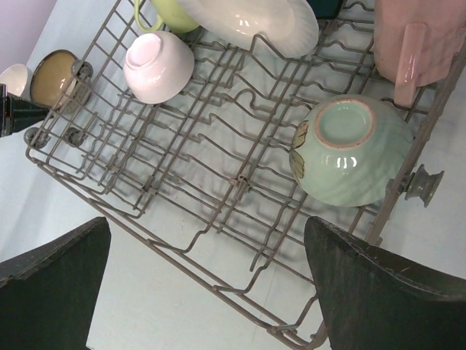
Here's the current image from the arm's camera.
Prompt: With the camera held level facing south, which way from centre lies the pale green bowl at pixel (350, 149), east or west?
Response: west

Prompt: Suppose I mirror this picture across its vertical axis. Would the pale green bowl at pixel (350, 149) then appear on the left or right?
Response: left

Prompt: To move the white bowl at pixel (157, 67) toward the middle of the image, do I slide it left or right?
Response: right

